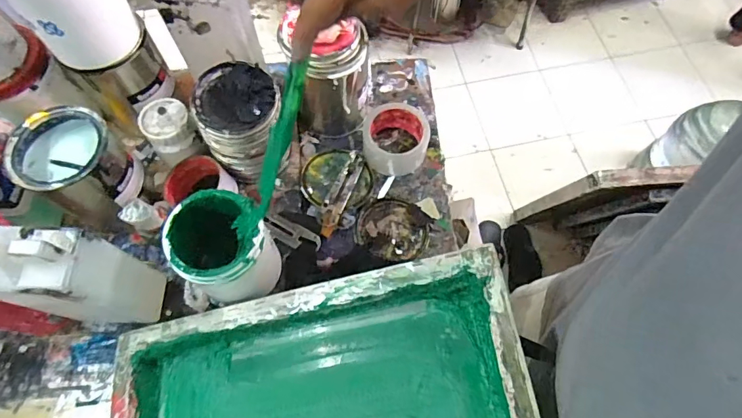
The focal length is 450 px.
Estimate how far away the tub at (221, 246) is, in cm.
52.2
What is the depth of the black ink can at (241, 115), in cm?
58.8
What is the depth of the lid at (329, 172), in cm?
65.0
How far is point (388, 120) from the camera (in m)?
0.639
